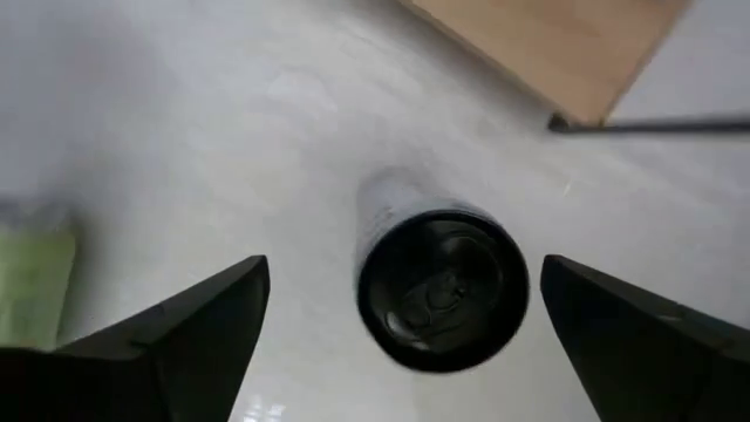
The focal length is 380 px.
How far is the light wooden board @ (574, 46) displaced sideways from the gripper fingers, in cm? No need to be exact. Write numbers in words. ten centimetres to the right
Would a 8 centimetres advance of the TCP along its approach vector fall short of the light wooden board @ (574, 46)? yep
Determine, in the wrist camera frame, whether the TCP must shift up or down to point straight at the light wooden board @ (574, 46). up
